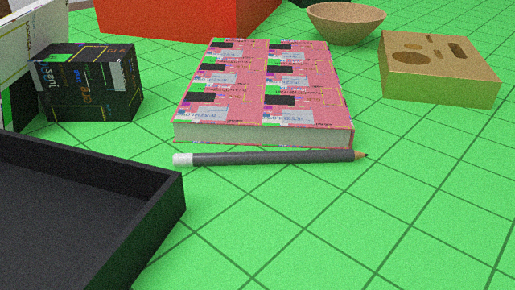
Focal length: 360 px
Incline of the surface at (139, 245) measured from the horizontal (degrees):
90
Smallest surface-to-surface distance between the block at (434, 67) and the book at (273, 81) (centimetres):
4.6
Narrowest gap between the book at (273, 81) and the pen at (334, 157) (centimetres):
0.9
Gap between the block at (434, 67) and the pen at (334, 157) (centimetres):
11.3
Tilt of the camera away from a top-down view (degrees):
56
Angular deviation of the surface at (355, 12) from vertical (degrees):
33
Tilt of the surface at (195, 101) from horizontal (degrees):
0
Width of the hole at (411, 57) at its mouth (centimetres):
3.9
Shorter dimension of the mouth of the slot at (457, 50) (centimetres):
1.2
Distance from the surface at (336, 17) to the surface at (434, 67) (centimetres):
21.3
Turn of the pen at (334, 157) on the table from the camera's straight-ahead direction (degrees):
86
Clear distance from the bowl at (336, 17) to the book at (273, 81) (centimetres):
2.4
